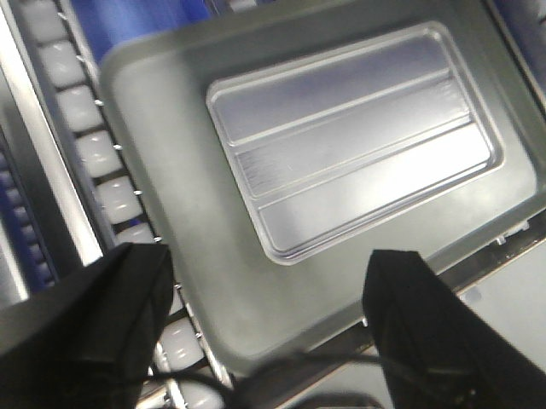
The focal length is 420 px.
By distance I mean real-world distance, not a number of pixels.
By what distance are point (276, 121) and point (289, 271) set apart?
0.115m

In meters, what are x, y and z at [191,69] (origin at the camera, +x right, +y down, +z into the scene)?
(-0.054, -0.087, 0.315)

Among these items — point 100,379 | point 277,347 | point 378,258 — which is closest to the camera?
point 100,379

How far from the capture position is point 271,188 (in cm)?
31.4

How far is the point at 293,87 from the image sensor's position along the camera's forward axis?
1.109 feet

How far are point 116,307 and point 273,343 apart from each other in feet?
0.755

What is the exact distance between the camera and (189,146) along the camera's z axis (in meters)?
0.304

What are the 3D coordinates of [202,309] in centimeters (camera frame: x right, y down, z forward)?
(-4.1, 8.5, 28.8)

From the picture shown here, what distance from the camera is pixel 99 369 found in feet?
0.238

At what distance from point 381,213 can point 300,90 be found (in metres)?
0.117

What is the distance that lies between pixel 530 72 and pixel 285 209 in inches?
9.84

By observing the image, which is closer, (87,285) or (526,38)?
(87,285)

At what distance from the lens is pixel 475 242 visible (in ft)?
1.129

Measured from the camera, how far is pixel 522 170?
367 mm

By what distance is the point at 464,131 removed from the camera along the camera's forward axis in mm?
364

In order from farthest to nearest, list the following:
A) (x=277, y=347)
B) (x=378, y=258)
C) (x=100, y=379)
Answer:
1. (x=277, y=347)
2. (x=378, y=258)
3. (x=100, y=379)

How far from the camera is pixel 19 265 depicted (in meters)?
0.262

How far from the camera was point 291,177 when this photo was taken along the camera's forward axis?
31.9 centimetres

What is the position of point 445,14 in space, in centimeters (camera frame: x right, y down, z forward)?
(16.5, -15.5, 38.4)

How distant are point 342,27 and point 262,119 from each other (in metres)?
0.110

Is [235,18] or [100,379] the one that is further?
[235,18]

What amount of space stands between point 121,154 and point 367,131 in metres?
0.192

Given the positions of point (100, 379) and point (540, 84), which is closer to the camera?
point (100, 379)
